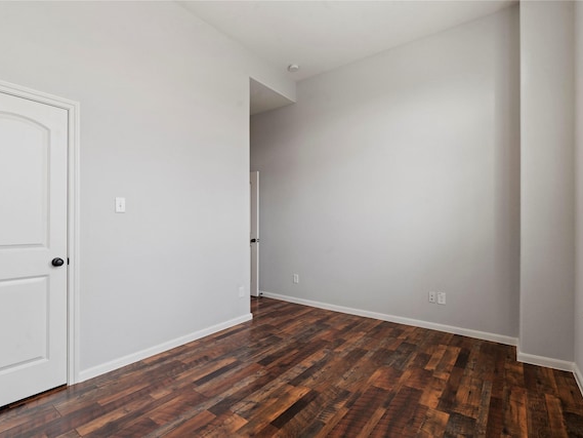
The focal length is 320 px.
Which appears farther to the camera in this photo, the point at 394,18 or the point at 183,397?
the point at 394,18

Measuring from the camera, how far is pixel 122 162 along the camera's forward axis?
2703mm

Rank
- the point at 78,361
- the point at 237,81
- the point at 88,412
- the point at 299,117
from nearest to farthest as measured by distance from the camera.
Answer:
the point at 88,412 → the point at 78,361 → the point at 237,81 → the point at 299,117

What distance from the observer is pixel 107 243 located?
2.61 meters

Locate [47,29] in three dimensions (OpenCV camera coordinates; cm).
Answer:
(-174, -135, 226)

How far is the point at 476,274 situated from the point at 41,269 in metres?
3.93

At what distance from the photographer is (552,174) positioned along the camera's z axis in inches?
109

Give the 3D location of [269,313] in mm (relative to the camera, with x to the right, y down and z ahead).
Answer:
(-289, 1250, 4302)

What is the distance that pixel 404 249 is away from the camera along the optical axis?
3934 mm

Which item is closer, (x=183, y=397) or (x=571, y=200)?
(x=183, y=397)

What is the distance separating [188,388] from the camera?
236 cm

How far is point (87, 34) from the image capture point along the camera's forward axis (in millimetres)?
2472

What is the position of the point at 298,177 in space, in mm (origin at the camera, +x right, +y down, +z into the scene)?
(102, -613, 4853)

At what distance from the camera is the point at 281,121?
507 cm

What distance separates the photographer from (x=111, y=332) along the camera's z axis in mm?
2629

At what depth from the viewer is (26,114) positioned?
2.16 meters

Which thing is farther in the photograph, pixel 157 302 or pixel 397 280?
pixel 397 280

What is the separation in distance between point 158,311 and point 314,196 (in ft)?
8.51

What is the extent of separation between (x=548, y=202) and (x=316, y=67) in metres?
3.13

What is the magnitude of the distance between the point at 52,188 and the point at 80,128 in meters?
0.50

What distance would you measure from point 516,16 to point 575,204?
6.47 ft

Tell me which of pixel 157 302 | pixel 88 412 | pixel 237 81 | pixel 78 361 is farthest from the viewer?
pixel 237 81

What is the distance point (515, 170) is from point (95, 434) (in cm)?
402
